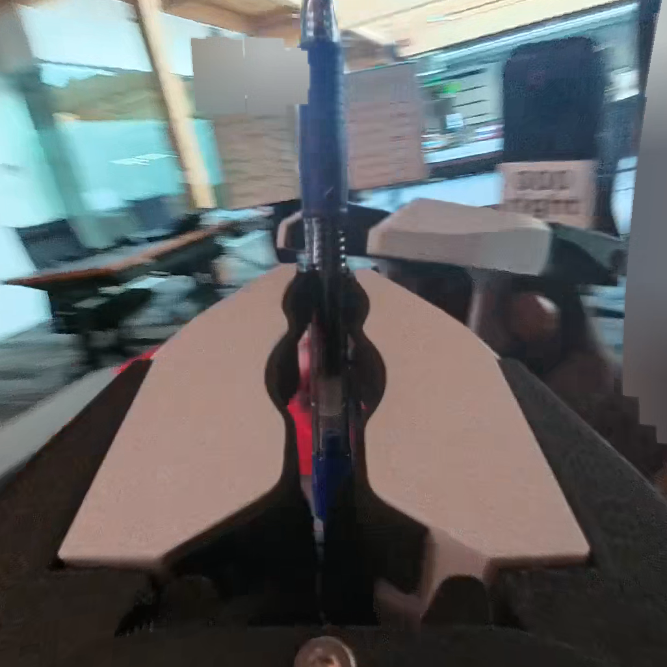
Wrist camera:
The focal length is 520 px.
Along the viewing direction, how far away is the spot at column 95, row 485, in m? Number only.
0.073
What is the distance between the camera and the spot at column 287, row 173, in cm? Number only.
161.0
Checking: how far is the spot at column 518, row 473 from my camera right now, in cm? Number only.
7.5
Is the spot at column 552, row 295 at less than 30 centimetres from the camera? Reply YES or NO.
YES
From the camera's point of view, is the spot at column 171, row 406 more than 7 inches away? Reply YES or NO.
NO
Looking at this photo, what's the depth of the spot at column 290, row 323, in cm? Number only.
10.4
